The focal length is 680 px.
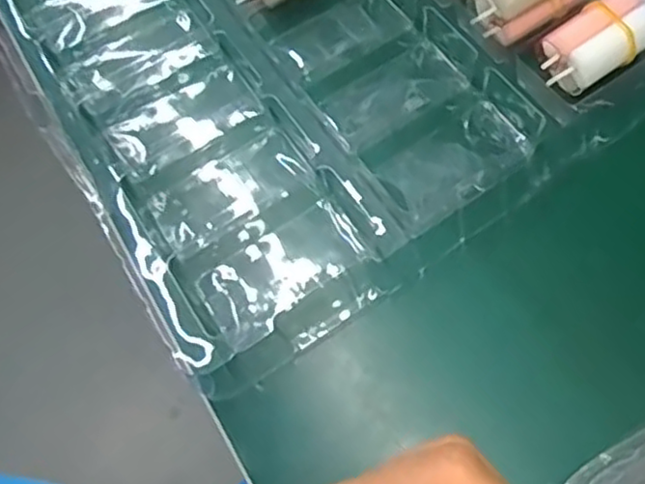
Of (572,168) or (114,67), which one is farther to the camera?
(114,67)

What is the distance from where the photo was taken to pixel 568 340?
1.017 ft

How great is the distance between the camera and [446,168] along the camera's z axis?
32.9cm

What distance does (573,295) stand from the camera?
12.28 inches

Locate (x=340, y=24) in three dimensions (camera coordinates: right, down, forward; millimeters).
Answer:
(10, -120, 371)

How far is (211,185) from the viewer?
34.5 cm

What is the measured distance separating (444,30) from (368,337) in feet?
0.556

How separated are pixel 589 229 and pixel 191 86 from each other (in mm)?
219

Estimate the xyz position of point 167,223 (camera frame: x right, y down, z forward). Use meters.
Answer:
(-0.073, -0.009, 0.341)

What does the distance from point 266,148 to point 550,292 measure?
157 millimetres

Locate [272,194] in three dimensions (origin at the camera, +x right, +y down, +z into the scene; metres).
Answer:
(-0.024, -0.023, 0.338)

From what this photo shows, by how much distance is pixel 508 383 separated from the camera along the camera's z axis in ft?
1.021

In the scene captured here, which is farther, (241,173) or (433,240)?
(241,173)

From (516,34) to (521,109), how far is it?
1.59 inches

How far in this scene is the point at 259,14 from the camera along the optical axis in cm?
37.0

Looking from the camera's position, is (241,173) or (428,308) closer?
(428,308)

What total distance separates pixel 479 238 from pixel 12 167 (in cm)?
94.8

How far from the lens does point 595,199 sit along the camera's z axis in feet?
1.045

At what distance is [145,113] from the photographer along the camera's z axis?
1.201ft

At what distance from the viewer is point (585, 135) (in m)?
0.322

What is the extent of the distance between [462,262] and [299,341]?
0.082 m
